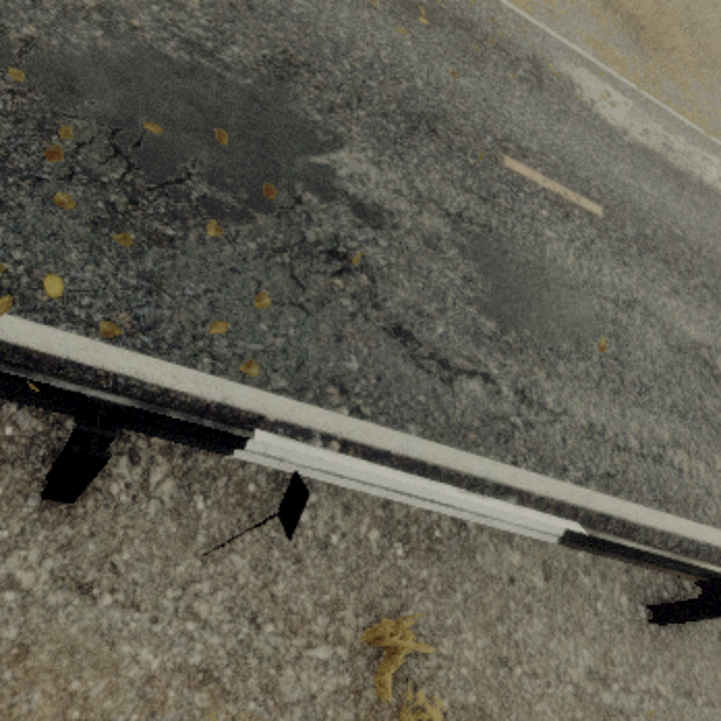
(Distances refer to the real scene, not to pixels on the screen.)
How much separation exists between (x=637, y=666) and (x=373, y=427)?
3.00m

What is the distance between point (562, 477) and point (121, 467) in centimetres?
369

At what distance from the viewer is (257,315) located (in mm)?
4780

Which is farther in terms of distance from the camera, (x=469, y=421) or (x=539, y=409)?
(x=539, y=409)

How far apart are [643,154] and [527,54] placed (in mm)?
2161

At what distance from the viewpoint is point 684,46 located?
13.1 metres

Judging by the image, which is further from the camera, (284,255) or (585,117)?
(585,117)

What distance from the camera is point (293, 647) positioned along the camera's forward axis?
4.14m

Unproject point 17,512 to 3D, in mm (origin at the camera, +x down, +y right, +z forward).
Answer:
(836, -1901, 3613)

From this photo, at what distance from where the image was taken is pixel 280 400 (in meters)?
4.63

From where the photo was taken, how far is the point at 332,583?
4.45m

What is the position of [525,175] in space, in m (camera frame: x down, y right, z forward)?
(-2.08, 1.82, 7.41)

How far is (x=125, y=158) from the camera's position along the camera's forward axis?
184 inches

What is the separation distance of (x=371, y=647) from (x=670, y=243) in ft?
21.6

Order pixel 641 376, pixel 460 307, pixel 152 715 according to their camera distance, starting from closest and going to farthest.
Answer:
pixel 152 715 < pixel 460 307 < pixel 641 376

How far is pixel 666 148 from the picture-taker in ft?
32.7

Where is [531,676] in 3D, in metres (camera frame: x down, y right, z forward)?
(2.31, 1.24, 5.00)

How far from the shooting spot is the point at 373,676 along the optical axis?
4.34 metres

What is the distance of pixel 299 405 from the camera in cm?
470

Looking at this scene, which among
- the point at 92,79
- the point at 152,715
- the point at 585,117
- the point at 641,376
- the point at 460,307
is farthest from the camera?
the point at 585,117

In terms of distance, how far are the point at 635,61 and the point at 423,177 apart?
7.33 meters

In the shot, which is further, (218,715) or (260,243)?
(260,243)

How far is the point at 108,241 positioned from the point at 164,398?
1.14 meters
